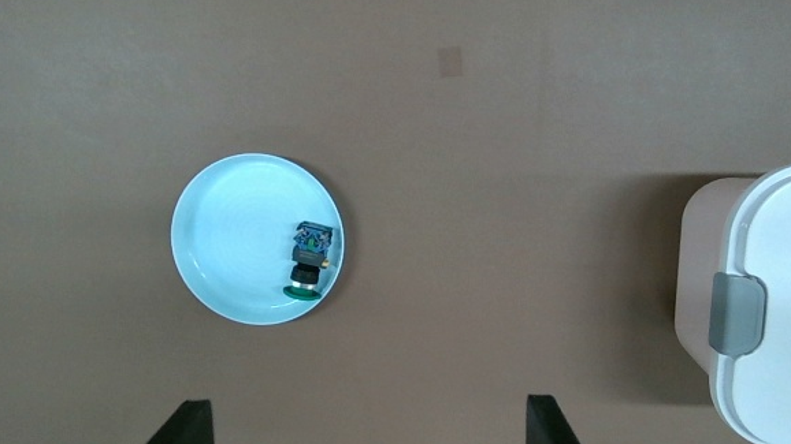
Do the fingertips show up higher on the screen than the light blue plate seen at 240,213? No.
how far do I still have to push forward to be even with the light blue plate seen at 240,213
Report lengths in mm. About 407mm along the axis.
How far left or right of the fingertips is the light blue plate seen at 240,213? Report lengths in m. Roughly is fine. Just about 0.17m left.
